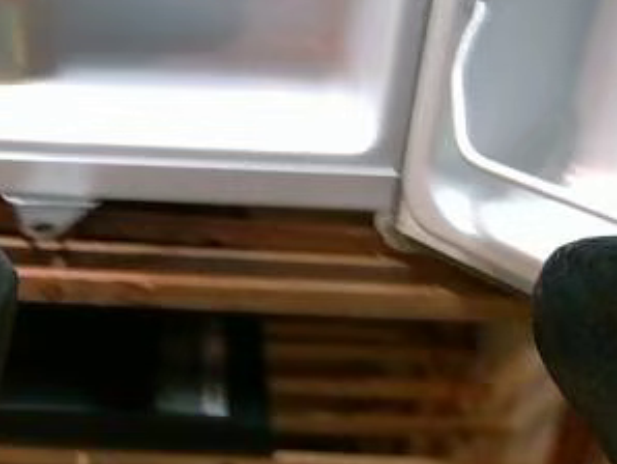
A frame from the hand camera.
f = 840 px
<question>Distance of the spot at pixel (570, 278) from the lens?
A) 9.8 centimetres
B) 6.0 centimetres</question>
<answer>A)</answer>
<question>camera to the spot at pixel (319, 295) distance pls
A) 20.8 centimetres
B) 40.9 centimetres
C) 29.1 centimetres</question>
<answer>B)</answer>
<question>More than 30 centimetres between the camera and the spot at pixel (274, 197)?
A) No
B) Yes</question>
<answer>B)</answer>
